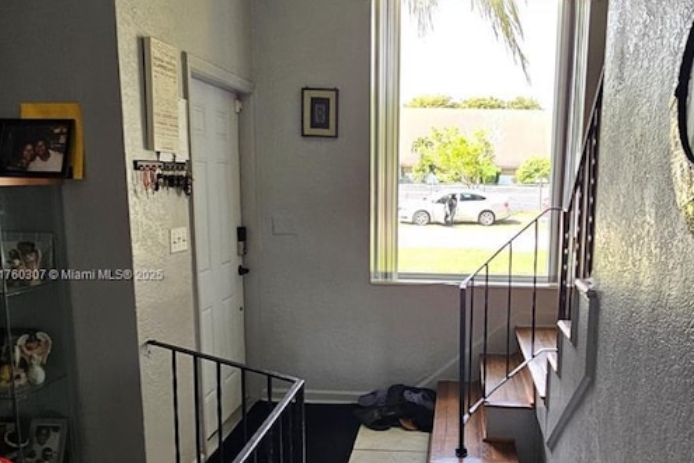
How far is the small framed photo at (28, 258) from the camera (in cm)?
226.8
